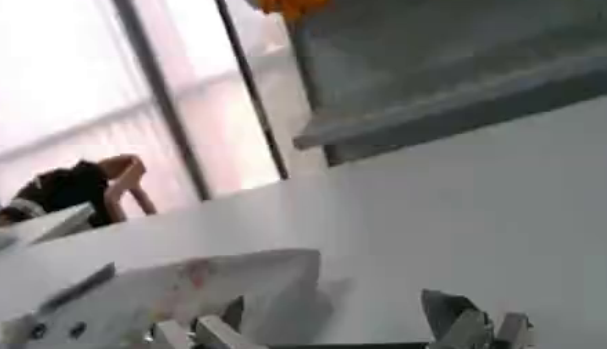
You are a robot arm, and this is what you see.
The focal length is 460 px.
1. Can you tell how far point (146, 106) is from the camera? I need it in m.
2.04 m
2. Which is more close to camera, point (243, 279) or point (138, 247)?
point (243, 279)
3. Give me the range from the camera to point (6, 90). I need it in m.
2.20 m
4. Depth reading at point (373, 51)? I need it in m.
1.45 m
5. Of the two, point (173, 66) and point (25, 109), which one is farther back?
point (25, 109)
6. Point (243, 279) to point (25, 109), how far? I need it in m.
2.28 m
